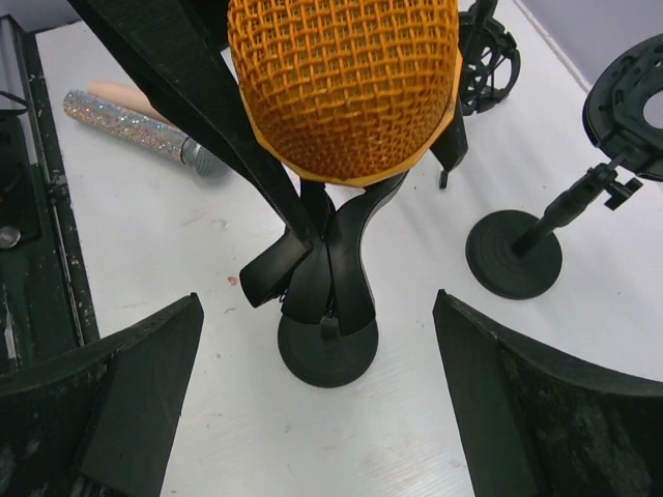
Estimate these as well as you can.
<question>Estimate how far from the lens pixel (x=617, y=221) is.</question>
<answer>The depth is 50.2 centimeters.</answer>
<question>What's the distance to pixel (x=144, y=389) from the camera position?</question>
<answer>10.4 centimeters, roughly.</answer>
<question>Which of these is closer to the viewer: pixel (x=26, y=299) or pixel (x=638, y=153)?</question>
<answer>That would be pixel (x=638, y=153).</answer>
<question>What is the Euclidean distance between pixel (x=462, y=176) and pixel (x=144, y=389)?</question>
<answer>approx 48.8 centimeters</answer>
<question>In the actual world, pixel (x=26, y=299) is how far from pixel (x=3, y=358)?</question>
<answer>Around 6.7 centimeters.</answer>
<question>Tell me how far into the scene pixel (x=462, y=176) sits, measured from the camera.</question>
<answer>Maybe 52.3 centimeters.</answer>
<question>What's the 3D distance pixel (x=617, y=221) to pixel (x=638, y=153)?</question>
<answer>roughly 23.7 centimeters</answer>
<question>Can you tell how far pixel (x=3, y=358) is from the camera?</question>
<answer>Approximately 43.9 centimeters.</answer>
